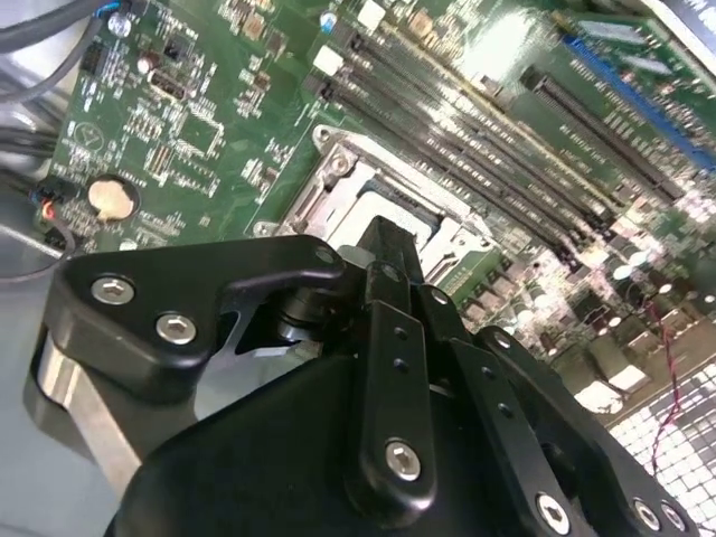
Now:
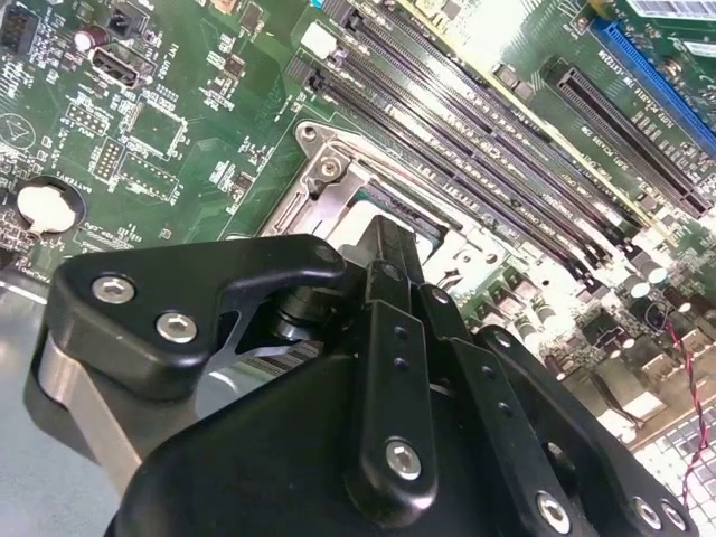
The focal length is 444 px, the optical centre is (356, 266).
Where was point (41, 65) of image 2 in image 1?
[110, 84]
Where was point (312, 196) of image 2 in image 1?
[326, 188]
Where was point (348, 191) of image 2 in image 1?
[357, 184]
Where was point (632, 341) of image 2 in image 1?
[618, 320]
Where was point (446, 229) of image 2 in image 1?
[443, 217]
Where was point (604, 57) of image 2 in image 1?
[576, 66]
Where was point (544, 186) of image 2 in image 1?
[529, 178]
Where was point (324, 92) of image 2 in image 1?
[335, 100]
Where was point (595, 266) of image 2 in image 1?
[578, 249]
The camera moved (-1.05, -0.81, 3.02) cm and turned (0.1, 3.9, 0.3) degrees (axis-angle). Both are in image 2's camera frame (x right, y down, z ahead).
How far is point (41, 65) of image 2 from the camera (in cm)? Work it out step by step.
Same point in image 1: (110, 84)
Lens distortion: small
Corrected for the turn = (110, 84) rotated by (-0.1, -3.9, -0.3) degrees = (68, 79)
Parallax in x = 68 - 41 = 27 px
Pixels from centre = 68 - 356 = -288 px
Depth = (focal length * move right - pixels from centre * move ahead) / parallax = (444 * (-1.05) - (-288) * 3.02) / 27 = (-466.2 - (-869.76)) / 27 = 403.56 / 27 = 14.9 cm
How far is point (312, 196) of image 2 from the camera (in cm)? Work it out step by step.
Same point in image 1: (326, 188)
Lens distortion: small
Corrected for the turn = (326, 188) rotated by (-0.1, -3.9, -0.3) degrees = (295, 188)
Parallax in x = 295 - 312 = -17 px
Pixels from centre = 295 - 356 = -61 px
Depth = (focal length * move right - pixels from centre * move ahead) / parallax = (444 * (-1.05) - (-61) * 3.02) / (-17) = (-466.2 - (-184.22)) / (-17) = -281.98 / (-17) = 16.6 cm
